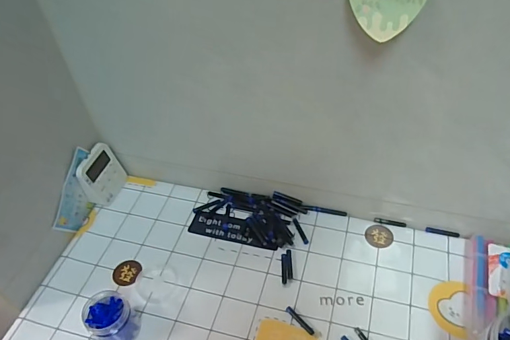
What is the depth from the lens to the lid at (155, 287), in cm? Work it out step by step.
Edges: (134, 285), (177, 285)
Real size across the line of sight ≈ 5.9 cm
Apparent size = 177 − 134 = 43 px
Focal length ≈ 390 px
Depth = focal length × real size ÷ apparent size = 390 × 5.9 ÷ 43 = 53.5 cm
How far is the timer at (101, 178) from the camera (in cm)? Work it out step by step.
Edges: (87, 156), (115, 198)
Real size across the line of sight ≈ 7.8 cm
Apparent size = √((115 − 87)² + (198 − 156)²) = 50 px
Depth = focal length × real size ÷ apparent size = 390 × 7.8 ÷ 50 = 60.8 cm
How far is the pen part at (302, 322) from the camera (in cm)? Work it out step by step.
Edges: (287, 307), (314, 335)
Real size across the line of sight ≈ 4.9 cm
Apparent size = √((314 − 287)² + (335 − 307)²) = 39 px
Depth = focal length × real size ÷ apparent size = 390 × 4.9 ÷ 39 = 49.0 cm
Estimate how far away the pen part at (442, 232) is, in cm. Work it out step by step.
Edges: (425, 229), (460, 235)
Real size across the line of sight ≈ 5.2 cm
Apparent size = √((460 − 425)² + (235 − 229)²) = 36 px
Depth = focal length × real size ÷ apparent size = 390 × 5.2 ÷ 36 = 56.3 cm
